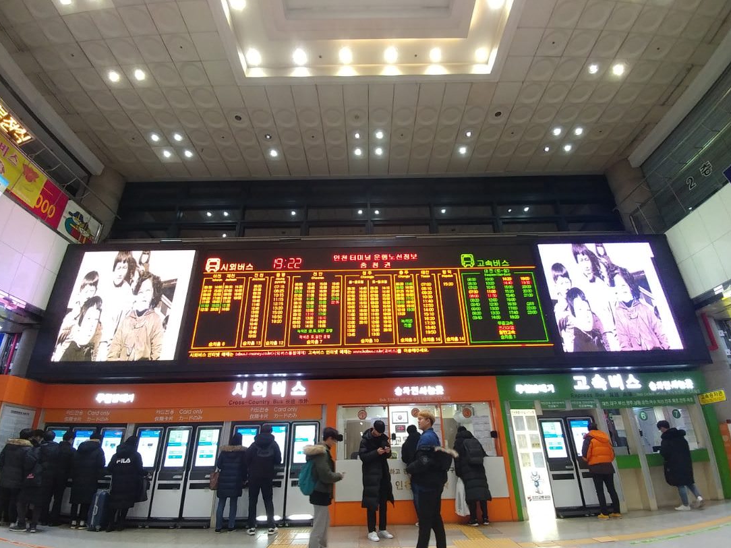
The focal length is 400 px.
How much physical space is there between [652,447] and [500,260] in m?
4.65

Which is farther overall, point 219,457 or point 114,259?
point 114,259

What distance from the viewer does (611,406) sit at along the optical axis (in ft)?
24.7

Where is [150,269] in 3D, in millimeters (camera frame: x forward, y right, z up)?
(8237, -4407, 81)

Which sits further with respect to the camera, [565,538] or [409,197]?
[409,197]

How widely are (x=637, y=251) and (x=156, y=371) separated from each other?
32.9 feet

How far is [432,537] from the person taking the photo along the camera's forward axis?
17.4 ft

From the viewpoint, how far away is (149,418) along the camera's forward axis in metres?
7.49

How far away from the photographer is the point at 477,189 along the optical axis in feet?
35.9

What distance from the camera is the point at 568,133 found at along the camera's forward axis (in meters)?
9.73

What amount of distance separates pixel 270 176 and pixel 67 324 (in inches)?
229

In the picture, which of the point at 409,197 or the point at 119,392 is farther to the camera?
the point at 409,197

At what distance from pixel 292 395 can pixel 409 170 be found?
6.59m

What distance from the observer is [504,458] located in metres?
6.96

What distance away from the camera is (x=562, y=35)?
758 centimetres

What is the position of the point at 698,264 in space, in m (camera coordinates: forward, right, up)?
(8.14, 6.91, 0.19)

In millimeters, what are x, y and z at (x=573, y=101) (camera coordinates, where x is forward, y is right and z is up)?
(8876, 4656, 3857)

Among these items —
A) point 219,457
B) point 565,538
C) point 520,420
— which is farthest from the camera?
point 520,420

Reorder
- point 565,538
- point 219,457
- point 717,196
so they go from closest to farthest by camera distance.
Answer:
point 565,538 → point 219,457 → point 717,196

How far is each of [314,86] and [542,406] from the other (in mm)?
7857

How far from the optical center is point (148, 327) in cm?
761

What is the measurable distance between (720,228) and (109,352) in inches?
472

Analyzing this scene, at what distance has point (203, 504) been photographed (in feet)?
22.8
